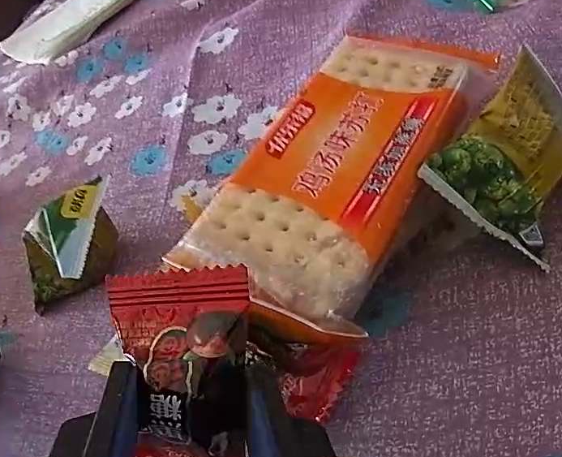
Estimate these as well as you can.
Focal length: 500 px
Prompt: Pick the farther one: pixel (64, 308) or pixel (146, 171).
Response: pixel (146, 171)

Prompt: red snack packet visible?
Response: yes

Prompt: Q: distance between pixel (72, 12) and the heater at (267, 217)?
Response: No heater in view, so I can't say.

